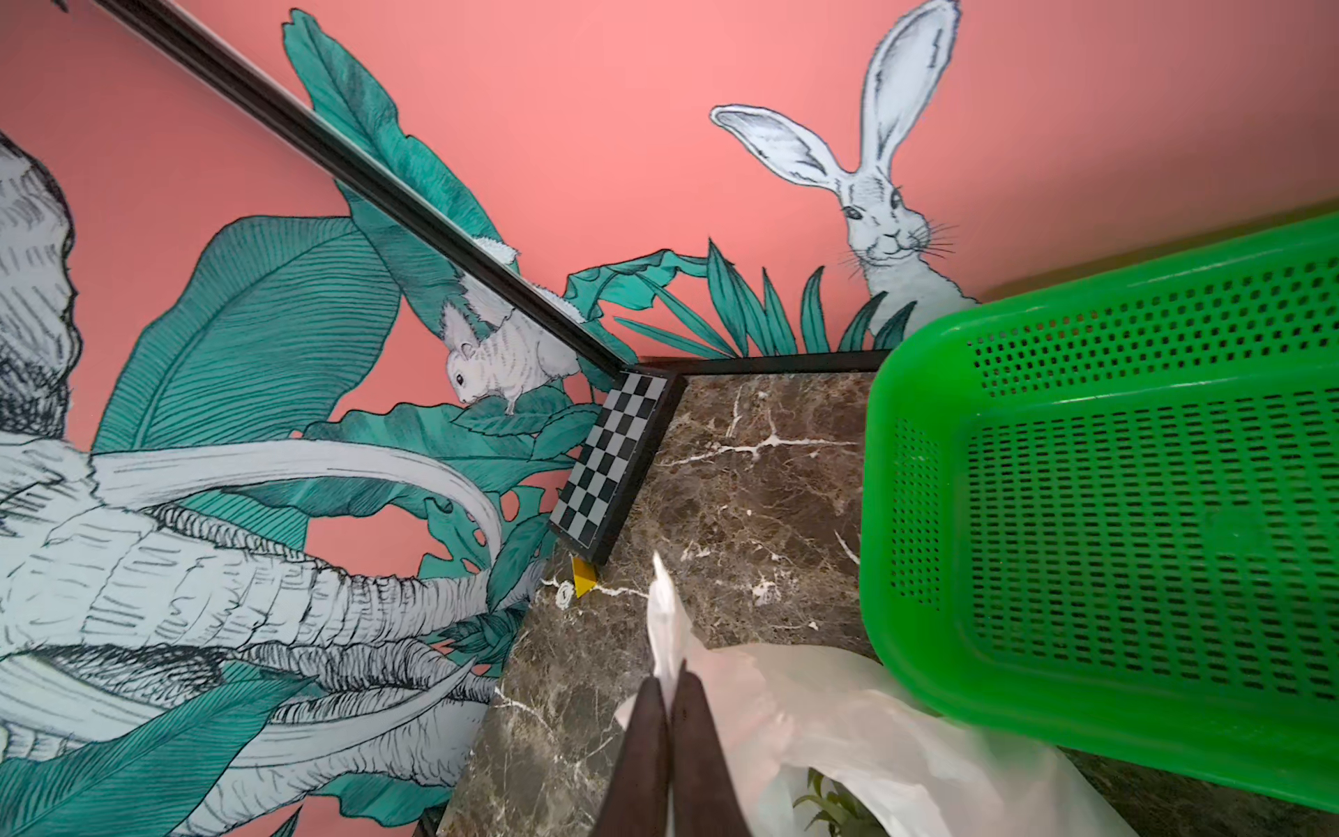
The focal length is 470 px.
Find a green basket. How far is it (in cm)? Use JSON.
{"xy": [1099, 547], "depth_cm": 32.6}
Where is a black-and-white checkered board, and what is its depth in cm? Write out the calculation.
Pixel: (607, 478)
Opposite edges: (574, 544), (654, 374)
Span in pixels = sqrt((654 - 574)^2 + (544 - 374)^2) = 188 px
Physical span: about 26.4 cm
Depth = focal length * physical span / span in pixels = 470 * 26.4 / 188 = 66.0 cm
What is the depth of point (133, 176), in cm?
48.0
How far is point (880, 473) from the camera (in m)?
0.356
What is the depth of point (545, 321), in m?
0.777
